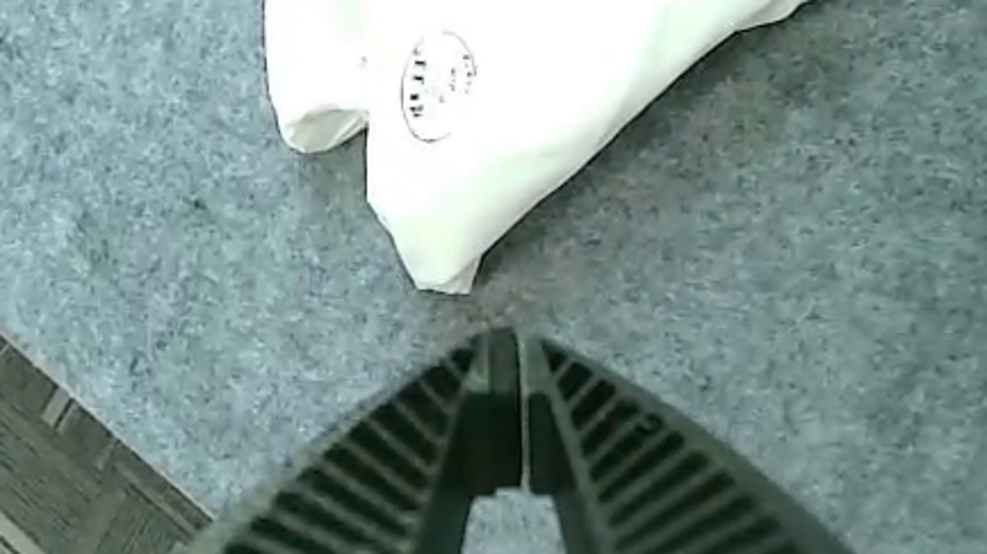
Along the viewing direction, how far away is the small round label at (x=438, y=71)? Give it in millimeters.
237 millimeters
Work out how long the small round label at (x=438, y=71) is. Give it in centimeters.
2.5 centimeters
